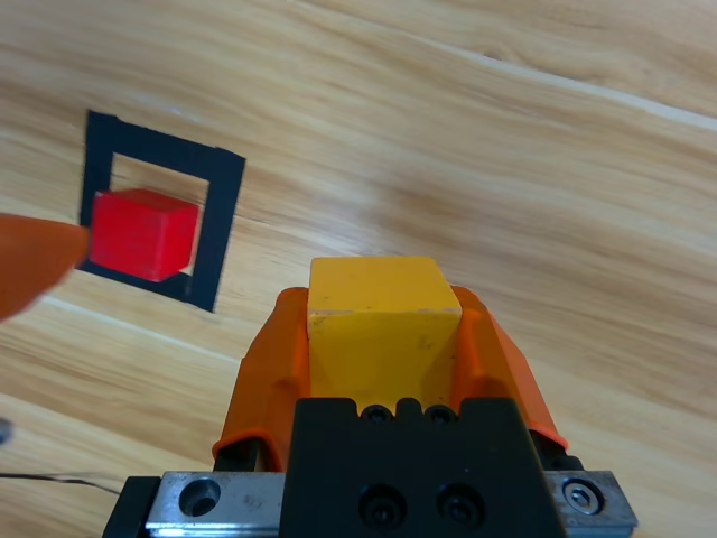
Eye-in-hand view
Width-wise, the red cube at (141, 233) comes in at 2.2 in.
Of the two, the red cube at (141, 233) and the yellow cube at (381, 319), the farther is the red cube.
